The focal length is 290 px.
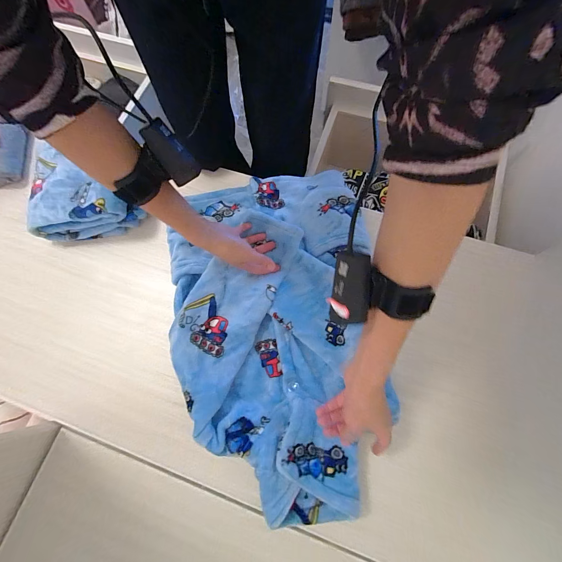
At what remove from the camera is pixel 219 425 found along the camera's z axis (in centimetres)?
43.1

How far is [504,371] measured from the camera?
0.45 meters

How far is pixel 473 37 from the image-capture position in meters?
0.14

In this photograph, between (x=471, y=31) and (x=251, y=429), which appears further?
(x=251, y=429)

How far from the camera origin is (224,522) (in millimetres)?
504

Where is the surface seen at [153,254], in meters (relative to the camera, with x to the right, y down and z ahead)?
(-0.249, -0.051, 0.558)

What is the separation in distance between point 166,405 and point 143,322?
154 mm

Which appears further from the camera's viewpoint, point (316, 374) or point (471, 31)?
point (316, 374)

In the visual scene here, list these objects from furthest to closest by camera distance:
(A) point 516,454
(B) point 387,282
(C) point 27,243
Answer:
(C) point 27,243
(A) point 516,454
(B) point 387,282

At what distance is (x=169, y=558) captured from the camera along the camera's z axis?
463 millimetres

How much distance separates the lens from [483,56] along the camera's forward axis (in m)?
0.14

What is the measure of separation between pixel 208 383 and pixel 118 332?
0.22 meters

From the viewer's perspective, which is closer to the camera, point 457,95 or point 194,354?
point 457,95

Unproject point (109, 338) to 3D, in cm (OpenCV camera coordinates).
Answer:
(-31.0, 10.4, 51.7)

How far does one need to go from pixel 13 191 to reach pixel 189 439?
2.049 feet

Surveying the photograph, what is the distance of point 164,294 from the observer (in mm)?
542

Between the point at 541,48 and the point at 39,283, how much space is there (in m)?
0.73

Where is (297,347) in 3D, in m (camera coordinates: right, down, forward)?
(0.027, 0.109, 0.471)

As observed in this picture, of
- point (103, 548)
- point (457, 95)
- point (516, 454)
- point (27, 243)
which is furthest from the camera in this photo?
point (27, 243)

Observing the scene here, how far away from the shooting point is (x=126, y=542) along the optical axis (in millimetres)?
460

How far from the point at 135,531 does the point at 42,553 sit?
0.402 ft

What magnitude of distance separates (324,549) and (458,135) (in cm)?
61.7

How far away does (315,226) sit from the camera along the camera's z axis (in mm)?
535
